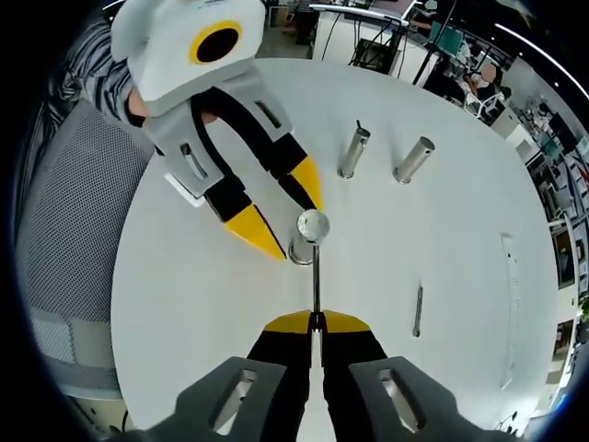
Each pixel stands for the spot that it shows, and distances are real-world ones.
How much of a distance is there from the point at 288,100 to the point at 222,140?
0.414 feet

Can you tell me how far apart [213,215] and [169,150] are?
0.10 meters

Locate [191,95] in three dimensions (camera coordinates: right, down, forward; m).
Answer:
(-0.070, -0.078, 0.083)

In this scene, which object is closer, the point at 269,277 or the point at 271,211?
the point at 269,277

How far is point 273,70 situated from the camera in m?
0.31

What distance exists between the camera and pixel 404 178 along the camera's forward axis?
21.1cm

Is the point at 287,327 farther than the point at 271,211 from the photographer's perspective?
No

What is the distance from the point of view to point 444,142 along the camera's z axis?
0.28 metres

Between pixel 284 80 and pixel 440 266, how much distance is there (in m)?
0.39

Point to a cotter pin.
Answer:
(316, 275)

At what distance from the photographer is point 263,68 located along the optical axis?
31.4 centimetres

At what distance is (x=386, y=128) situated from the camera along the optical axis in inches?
10.26

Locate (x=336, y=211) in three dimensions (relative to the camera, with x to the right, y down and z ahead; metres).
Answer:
(0.029, -0.014, 0.193)

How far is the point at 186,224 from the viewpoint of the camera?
17.1 centimetres

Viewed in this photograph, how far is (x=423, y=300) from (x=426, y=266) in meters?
0.04

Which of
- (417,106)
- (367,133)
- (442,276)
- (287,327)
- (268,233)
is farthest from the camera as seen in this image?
(417,106)

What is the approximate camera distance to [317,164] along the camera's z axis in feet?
0.70

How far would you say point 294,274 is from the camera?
0.17m
